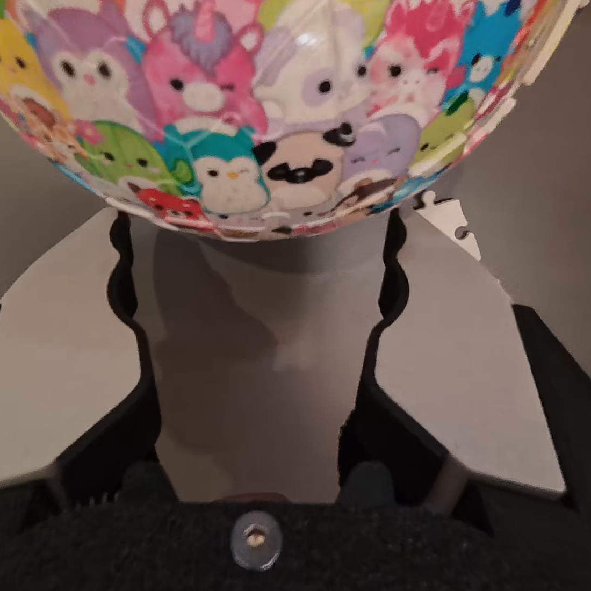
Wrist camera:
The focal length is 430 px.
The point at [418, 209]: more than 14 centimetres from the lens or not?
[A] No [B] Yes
B
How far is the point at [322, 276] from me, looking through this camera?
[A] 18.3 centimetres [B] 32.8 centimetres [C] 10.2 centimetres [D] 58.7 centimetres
A
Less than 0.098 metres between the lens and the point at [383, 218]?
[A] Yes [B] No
B
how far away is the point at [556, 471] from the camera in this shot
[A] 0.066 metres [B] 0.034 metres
A
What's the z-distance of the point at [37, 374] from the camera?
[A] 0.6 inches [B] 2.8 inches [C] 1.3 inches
B
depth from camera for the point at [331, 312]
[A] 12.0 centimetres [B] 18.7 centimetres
B
